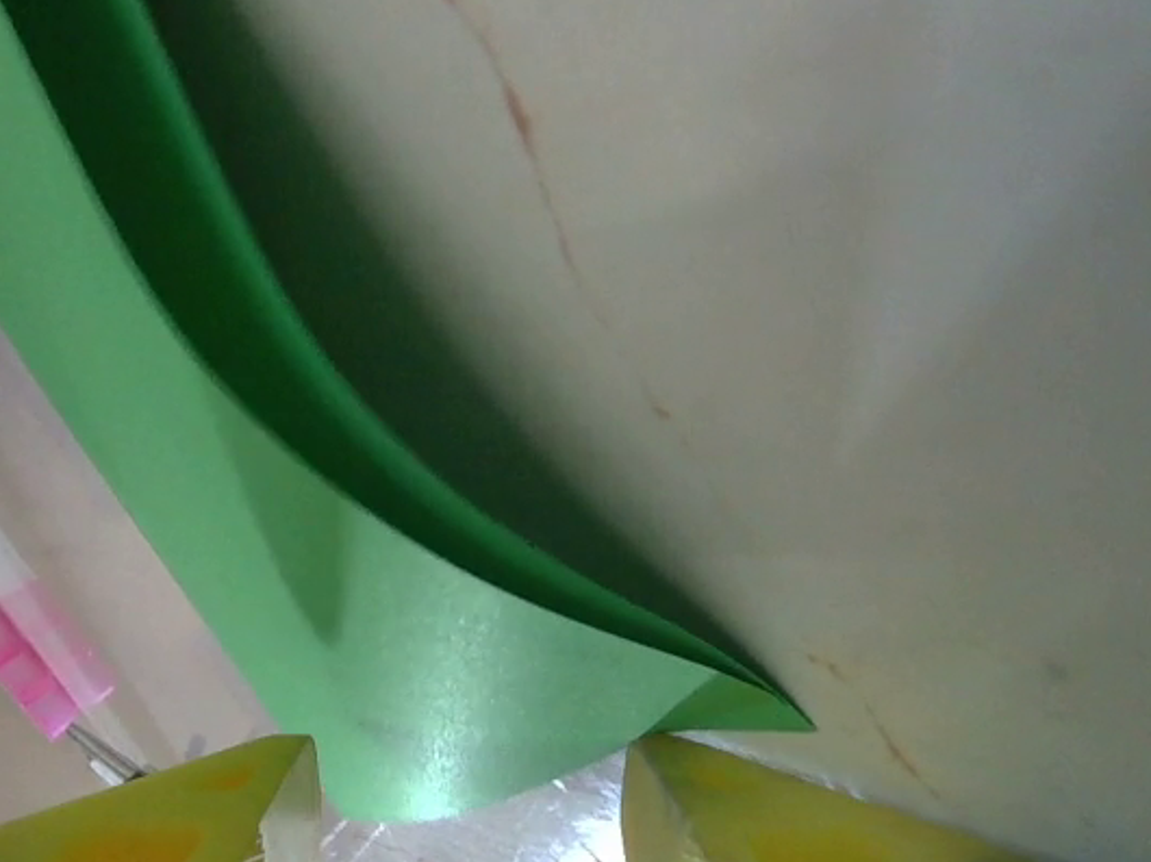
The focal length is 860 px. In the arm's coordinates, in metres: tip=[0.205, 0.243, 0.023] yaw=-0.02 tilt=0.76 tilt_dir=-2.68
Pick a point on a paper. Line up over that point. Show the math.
Paper: pixel (422, 669)
Spot straight below the gripper: (518, 727)
Error right in the picture: about -0.013 m
Error up in the picture: about 0.002 m
Picture right, in the arm's axes = (cos(yaw), sin(yaw)) = (cos(-0.02), sin(-0.02)) = (1.000, -0.020)
Picture up, in the arm's axes = (-sin(yaw), cos(yaw)) = (0.020, 1.000)
Move = error right * picture right + error up * picture up = -0.013 * (1.000, -0.020) + 0.002 * (0.020, 1.000) = (-0.013, 0.002) m
New position = tip + move = (0.205, 0.243) + (-0.013, 0.002) = (0.192, 0.245) m
Length of the move = sqrt((-0.013)^2 + 0.002^2) = 0.013 m
Lined up already (within 0.02 m)? 0.013 < 0.02, so yes
